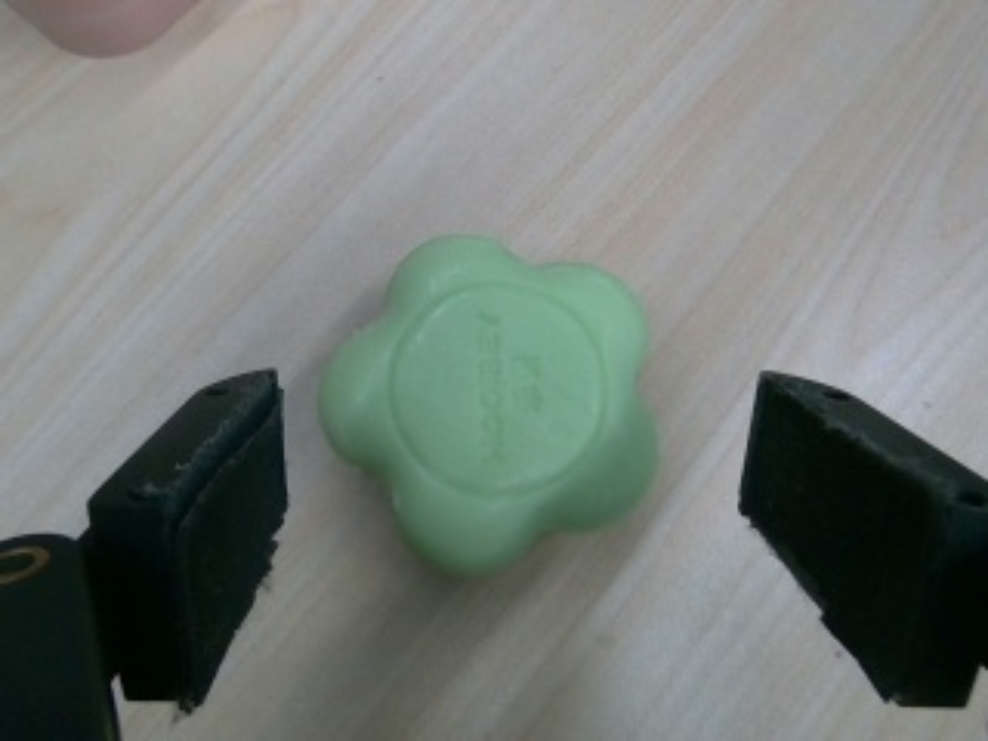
Looking at the green flower-shaped soap, how wide is it? Tell me briefly. About 0.06 m.
How far back from the lens is the green flower-shaped soap? Tell me briefly. Estimated at 0.12 m.
